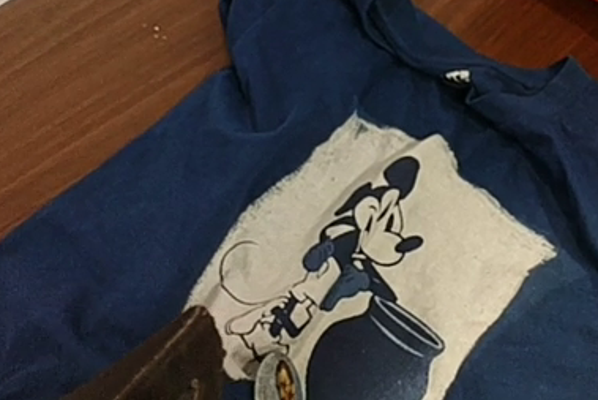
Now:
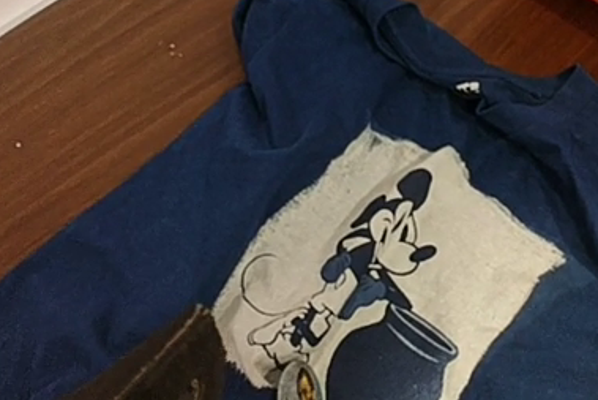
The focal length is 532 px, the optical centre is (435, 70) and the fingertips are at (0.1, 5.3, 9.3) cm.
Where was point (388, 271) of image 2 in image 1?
[372, 261]
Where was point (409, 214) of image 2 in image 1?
[395, 203]
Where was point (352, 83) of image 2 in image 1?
[339, 68]
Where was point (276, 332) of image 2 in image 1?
[255, 322]
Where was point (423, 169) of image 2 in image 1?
[411, 157]
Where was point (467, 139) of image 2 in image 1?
[456, 129]
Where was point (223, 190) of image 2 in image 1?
[203, 174]
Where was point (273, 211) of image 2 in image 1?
[255, 196]
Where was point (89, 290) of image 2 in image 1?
[62, 275]
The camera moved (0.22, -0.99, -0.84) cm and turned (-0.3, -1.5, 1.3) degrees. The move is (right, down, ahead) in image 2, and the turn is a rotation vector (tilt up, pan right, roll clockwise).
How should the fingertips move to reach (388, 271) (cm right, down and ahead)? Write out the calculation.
Same point in image 1: (372, 261)
Lens distortion: too large to triangulate
Depth by eye ~ 27.8 cm
Right of the camera ~ -2.6 cm
Down from the camera ~ 11.0 cm
From the fingertips = (right, down, depth) - fingertips = (-2.6, 11.0, 27.8) - (0.1, 5.3, 9.3) = (-2.7, 5.7, 18.5) cm
Between the fingers? no
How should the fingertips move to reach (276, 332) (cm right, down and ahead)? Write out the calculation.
Same point in image 1: (255, 322)
Lens distortion: too large to triangulate
Depth by eye ~ 22.1 cm
Right of the camera ~ -7.4 cm
Down from the camera ~ 12.3 cm
From the fingertips = (right, down, depth) - fingertips = (-7.4, 12.3, 22.1) - (0.1, 5.3, 9.3) = (-7.5, 7.0, 12.8) cm
Between the fingers? no
